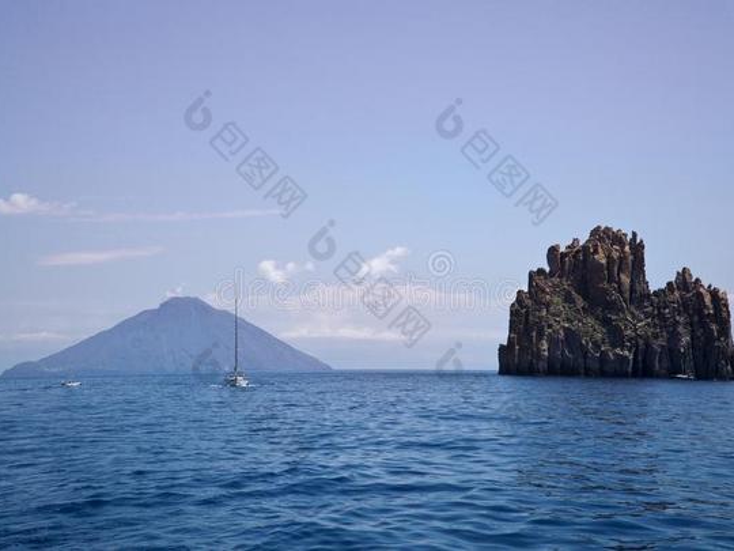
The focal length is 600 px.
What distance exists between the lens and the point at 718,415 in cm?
5250

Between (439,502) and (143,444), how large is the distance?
838 inches

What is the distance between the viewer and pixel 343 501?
2054 centimetres

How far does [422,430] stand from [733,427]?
22.4 m

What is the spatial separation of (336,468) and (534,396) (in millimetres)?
53197

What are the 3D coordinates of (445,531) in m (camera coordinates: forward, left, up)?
(16.97, -2.20, -7.22)

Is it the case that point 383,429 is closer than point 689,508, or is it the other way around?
point 689,508

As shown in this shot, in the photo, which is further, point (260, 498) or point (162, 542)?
point (260, 498)

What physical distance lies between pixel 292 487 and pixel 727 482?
663 inches

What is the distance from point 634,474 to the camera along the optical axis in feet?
81.7

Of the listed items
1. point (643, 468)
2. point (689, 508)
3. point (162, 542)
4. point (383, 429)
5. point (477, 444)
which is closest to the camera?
point (162, 542)

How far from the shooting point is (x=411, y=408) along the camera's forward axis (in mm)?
60250

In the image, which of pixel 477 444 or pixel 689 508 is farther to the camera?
pixel 477 444

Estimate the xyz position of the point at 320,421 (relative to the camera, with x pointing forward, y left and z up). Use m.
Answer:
(48.54, 3.79, -11.78)

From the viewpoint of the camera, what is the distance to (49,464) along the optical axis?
91.9 ft

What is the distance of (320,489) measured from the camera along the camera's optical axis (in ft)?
73.6

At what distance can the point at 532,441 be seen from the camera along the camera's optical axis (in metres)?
33.9

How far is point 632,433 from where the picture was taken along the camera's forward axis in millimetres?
38094

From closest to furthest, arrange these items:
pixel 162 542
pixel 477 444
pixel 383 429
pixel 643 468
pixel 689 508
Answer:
pixel 162 542
pixel 689 508
pixel 643 468
pixel 477 444
pixel 383 429

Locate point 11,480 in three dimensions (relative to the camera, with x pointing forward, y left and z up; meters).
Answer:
(24.21, 14.33, -8.29)

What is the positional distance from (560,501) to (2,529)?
1718cm

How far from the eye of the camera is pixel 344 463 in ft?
91.8

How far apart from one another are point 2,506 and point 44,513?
2123 mm
